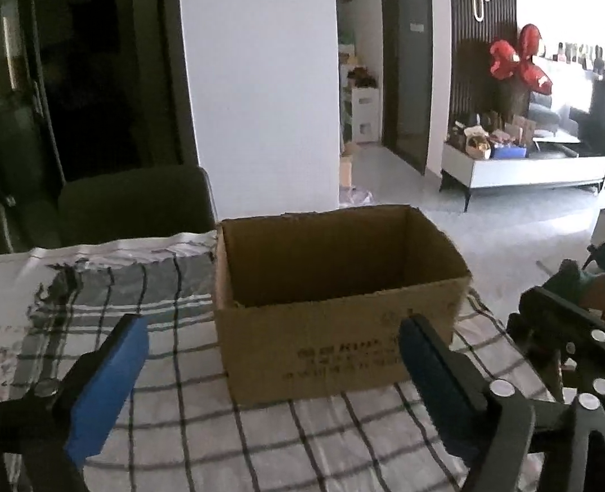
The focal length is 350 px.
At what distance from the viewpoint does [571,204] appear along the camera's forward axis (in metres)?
2.34

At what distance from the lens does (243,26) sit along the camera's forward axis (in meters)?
1.08

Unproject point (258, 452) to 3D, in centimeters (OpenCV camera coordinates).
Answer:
(-3.9, 20.5, 29.7)

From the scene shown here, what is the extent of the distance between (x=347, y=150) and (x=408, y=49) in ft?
5.35

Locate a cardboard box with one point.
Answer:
[337,297]

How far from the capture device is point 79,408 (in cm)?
6.7

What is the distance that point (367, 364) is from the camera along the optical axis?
326mm

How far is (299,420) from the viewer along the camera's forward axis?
1.079 feet

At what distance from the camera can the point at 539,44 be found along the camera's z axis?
1905 mm

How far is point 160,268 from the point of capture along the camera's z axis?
0.56 m

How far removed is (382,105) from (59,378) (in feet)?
11.72

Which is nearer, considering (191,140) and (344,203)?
(191,140)

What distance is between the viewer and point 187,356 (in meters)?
0.40

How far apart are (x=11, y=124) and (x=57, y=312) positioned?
1.33 m

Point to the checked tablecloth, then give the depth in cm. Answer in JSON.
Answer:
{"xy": [278, 460], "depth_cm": 28.9}

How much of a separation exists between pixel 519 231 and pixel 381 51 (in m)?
2.20

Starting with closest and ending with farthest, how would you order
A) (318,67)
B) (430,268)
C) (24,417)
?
(24,417) → (430,268) → (318,67)

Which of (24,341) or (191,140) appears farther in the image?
(191,140)

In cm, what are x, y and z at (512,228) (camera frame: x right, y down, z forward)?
(142.7, -9.2, 203.0)
